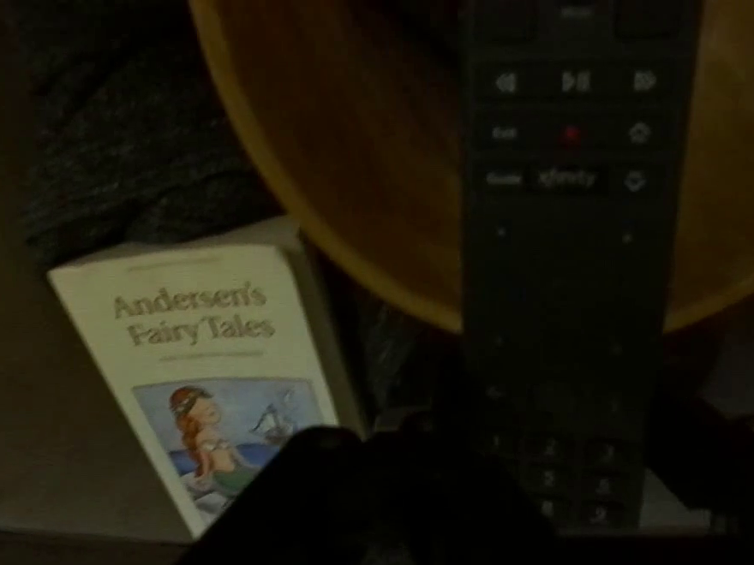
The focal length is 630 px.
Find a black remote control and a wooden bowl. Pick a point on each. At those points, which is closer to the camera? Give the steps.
Black remote control: pixel (571, 257), depth ≈ 13.1 cm
Wooden bowl: pixel (362, 265), depth ≈ 23.3 cm
Depths: 13.1 < 23.3
Closer: black remote control
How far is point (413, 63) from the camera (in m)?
0.315
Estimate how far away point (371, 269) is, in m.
0.235
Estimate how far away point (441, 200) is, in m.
0.316
